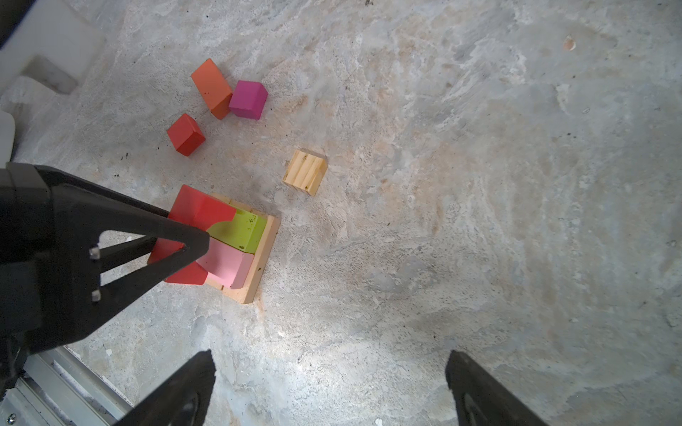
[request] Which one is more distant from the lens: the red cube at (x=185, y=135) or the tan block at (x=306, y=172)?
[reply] The red cube
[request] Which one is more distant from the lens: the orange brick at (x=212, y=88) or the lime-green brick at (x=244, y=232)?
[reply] The orange brick
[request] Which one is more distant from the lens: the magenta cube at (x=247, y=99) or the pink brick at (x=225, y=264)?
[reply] The magenta cube
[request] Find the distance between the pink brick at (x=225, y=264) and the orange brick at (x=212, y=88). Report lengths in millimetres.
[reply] 185 millimeters
